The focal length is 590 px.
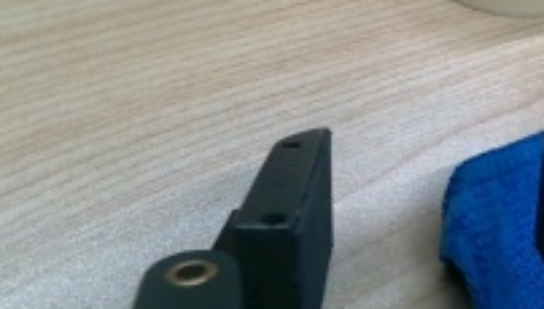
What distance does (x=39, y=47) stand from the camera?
133 mm

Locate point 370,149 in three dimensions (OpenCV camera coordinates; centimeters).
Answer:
(2.1, -0.1, 12.5)

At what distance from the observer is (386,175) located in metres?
0.122

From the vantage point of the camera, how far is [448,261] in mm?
111

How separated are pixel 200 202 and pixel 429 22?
0.076m

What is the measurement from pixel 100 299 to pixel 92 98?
0.140ft

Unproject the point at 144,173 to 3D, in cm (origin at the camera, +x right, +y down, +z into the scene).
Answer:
(-2.4, 0.4, 11.9)

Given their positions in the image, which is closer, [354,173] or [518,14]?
[354,173]

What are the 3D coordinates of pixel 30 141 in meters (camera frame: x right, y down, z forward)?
(-0.045, -0.003, 0.121)

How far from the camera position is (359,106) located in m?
0.131

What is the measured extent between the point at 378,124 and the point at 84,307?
0.068 metres

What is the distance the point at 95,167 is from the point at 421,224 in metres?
0.064

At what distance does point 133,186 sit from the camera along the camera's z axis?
117mm

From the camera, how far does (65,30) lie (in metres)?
0.136

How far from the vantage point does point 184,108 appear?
0.418 ft

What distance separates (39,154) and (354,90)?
6.5cm

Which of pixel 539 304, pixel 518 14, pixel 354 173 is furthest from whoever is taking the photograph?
pixel 518 14

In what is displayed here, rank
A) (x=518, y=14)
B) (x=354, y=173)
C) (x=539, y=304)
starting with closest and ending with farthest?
(x=539, y=304) < (x=354, y=173) < (x=518, y=14)

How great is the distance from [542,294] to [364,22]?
7.8 centimetres

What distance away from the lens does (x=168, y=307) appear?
65 millimetres

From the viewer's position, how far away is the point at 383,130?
12.8 cm

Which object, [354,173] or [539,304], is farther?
[354,173]

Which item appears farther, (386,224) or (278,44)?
(278,44)
